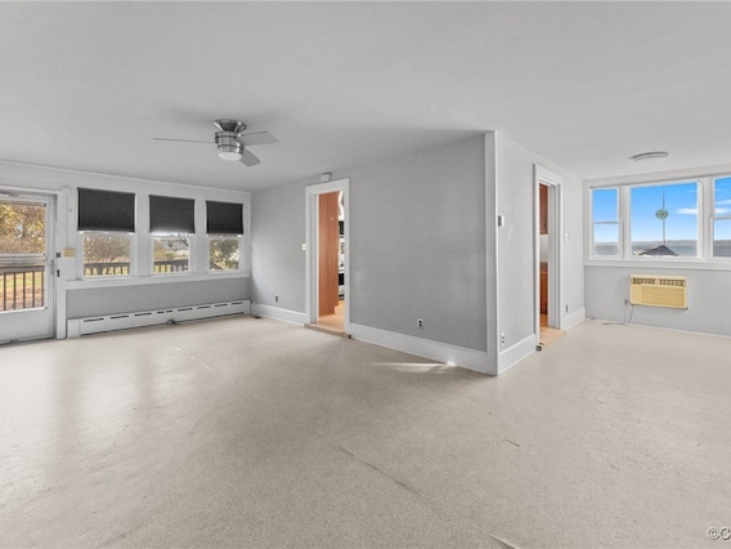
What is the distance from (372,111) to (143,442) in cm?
308

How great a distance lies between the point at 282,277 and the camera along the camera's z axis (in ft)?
22.3

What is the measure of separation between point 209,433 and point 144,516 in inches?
31.4

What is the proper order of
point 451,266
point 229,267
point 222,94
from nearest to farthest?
point 222,94 < point 451,266 < point 229,267

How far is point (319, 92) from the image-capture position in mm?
2783

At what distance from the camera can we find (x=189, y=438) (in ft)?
8.33

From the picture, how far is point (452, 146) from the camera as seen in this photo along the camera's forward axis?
408 centimetres

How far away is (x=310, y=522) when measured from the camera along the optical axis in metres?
1.74

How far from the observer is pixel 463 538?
1627 millimetres

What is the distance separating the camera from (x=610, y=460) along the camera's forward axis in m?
2.18

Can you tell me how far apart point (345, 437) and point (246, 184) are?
17.6 ft

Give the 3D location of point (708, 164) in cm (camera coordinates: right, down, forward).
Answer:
(478, -153, 489)

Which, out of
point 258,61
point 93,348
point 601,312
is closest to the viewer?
point 258,61

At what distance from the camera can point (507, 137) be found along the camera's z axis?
3.87 m

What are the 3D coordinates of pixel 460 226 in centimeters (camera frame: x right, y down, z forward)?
(108, -55, 406)

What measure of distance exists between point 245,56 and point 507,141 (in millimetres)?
2856

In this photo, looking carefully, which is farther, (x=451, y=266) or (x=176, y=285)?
(x=176, y=285)

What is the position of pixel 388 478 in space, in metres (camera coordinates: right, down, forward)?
(0.13, 1.16, 2.06)

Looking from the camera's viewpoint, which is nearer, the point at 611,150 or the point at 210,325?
the point at 611,150

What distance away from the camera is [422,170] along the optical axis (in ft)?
14.4

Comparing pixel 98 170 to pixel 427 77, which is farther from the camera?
pixel 98 170

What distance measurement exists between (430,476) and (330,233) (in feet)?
16.9

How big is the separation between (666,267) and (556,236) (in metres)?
1.90
